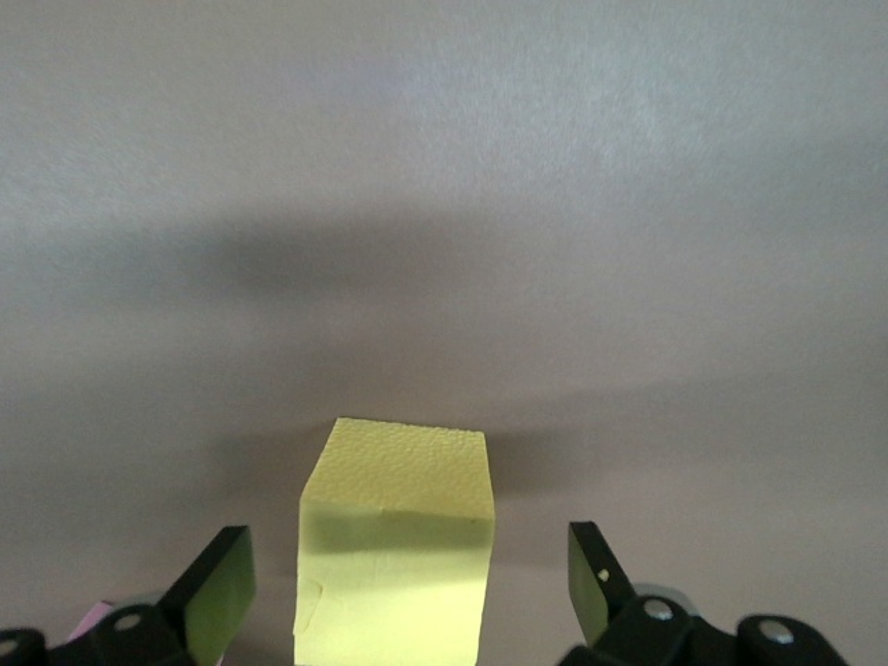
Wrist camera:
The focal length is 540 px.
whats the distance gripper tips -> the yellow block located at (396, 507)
0.009 m
